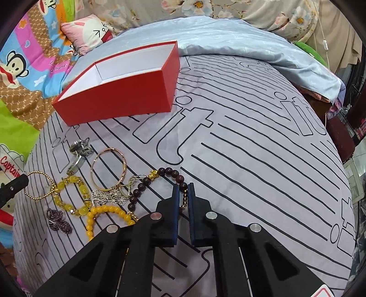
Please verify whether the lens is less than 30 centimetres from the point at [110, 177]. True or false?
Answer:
true
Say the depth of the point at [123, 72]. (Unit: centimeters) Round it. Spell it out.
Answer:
thirty centimetres
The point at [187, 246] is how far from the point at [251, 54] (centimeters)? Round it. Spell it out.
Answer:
forty-five centimetres
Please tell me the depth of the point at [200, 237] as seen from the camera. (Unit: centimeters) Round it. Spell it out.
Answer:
six centimetres
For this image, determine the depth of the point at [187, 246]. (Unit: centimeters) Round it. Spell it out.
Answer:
eleven centimetres
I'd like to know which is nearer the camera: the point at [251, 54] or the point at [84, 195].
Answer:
the point at [84, 195]
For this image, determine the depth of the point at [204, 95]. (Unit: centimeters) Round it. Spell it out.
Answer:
twenty-one centimetres
